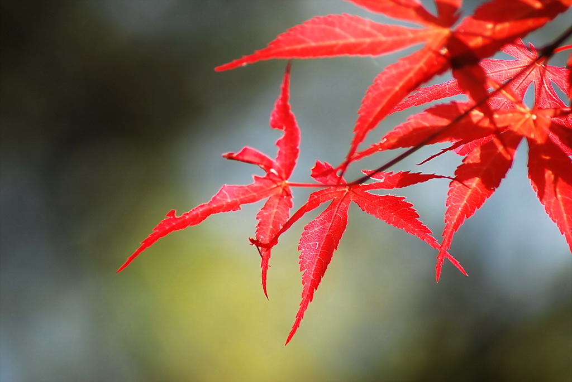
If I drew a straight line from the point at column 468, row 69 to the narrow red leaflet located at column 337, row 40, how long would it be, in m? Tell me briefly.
Around 0.023 m, point to point.

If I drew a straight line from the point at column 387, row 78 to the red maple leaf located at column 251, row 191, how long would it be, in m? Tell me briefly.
Around 0.048 m, point to point.

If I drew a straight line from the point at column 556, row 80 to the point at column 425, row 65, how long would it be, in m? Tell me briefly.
Around 0.066 m, point to point.

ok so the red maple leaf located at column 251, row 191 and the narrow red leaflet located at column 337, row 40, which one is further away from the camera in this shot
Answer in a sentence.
The red maple leaf lies farther out.

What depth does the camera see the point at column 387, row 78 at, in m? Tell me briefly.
About 0.112 m from the camera.

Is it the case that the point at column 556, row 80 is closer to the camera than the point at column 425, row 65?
no

